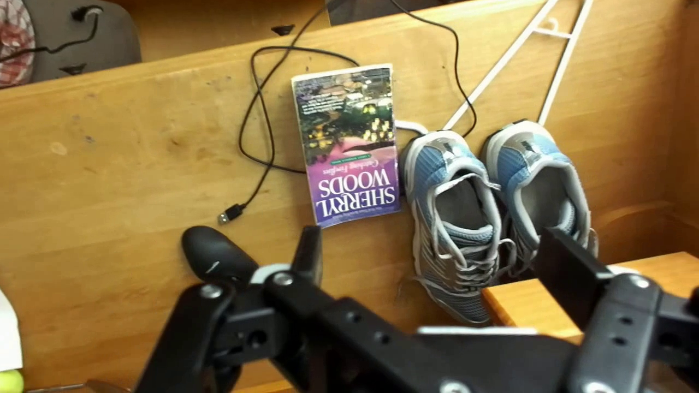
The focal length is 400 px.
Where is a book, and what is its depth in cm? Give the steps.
Position in the image: (343, 97)
Opposite edges: (341, 70), (362, 217)
Size in pixels = √((362 - 341)² + (217 - 70)²) = 148 px
Actual size ≈ 17.1 cm
Distance = focal length · actual size / size in pixels = 400 · 17.1 / 148 = 46.2 cm
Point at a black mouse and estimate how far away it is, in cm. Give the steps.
Position in the image: (219, 262)
Opposite edges: (199, 278), (231, 240)
Size in pixels = √((231 - 199)² + (278 - 240)²) = 50 px
Actual size ≈ 6.0 cm
Distance = focal length · actual size / size in pixels = 400 · 6.0 / 50 = 48.0 cm
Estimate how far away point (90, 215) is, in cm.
48.8
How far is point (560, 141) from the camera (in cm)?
50.8
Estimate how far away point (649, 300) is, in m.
0.107
